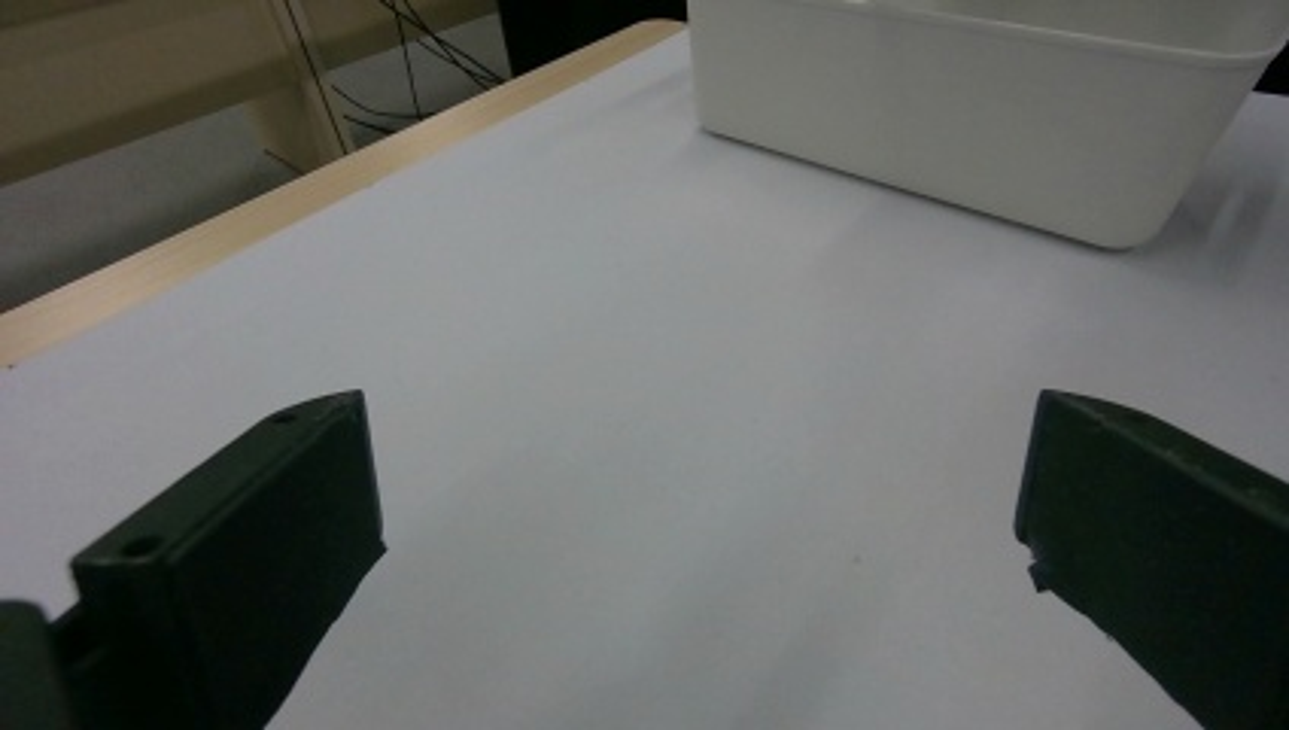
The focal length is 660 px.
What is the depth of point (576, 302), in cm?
31.7
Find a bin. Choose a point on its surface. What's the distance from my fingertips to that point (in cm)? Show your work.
Where the fingertips would meet: at (700, 408), depth: about 11.4 cm
Bin: at (974, 138), depth: about 32.2 cm
Forward = object depth - fingertip depth = 32.2 - 11.4 = 20.8 cm
Right of the fingertips: about 15.2 cm
Down from the fingertips: about -11.9 cm
Straight-line distance = sqrt(forward^2 + right^2 + down^2) = sqrt(20.8^2 + 15.2^2 + (-11.9)^2) = 28.4 cm
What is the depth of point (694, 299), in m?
0.316
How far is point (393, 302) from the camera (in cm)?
32.5
